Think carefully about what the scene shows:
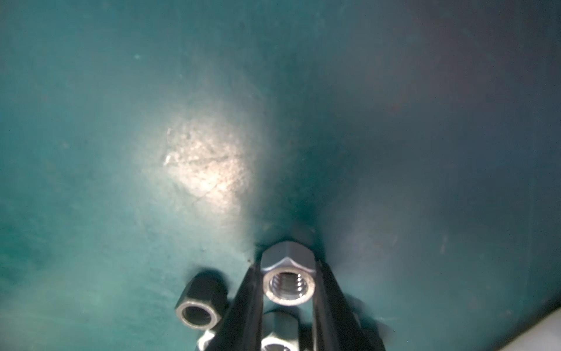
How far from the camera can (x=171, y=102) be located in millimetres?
66

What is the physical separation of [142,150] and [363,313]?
123mm

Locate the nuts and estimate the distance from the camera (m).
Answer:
(288, 263), 0.077 m

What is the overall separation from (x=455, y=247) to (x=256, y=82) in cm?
10.2

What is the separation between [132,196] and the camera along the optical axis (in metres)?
0.08

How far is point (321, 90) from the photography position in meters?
0.06

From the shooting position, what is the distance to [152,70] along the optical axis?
0.06 meters

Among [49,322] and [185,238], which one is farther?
[49,322]

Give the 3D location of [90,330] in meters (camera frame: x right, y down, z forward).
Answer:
(-0.110, 0.087, 0.115)

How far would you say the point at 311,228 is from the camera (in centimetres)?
8.3

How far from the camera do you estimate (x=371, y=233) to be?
8.2 cm

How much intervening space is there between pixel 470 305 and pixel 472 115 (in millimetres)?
90

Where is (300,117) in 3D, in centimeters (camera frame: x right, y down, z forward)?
(0.7, -1.7, 6.6)

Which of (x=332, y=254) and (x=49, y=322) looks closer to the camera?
(x=332, y=254)

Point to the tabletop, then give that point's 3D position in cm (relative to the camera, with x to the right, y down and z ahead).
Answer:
[121, 152], at (-5.8, -0.6, 7.3)

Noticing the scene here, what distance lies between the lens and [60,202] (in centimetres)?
8.2

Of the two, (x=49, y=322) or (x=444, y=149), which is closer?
(x=444, y=149)

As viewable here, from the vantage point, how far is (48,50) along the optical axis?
0.201 feet

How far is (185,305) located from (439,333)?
5.14 inches
